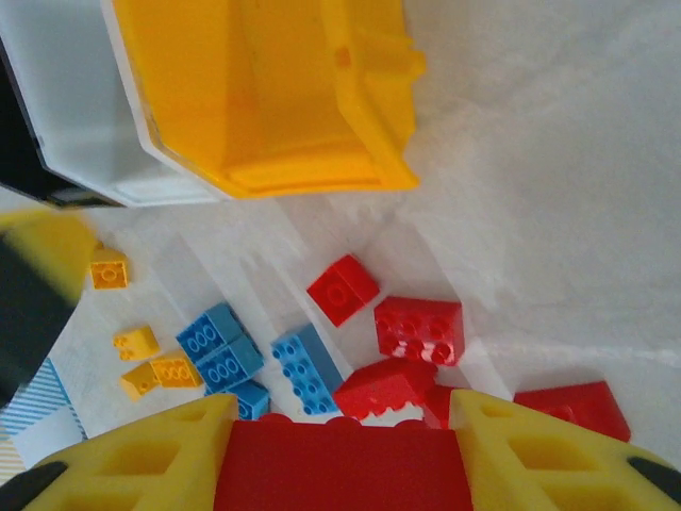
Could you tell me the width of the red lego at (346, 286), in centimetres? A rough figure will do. Around 4 centimetres
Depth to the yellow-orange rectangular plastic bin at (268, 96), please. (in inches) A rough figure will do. Around 10 inches
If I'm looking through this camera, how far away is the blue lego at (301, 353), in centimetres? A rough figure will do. Around 30 centimetres
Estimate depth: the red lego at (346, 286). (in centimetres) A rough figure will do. Around 25 centimetres
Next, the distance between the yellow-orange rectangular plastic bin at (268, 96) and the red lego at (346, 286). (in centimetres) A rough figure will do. Around 13 centimetres
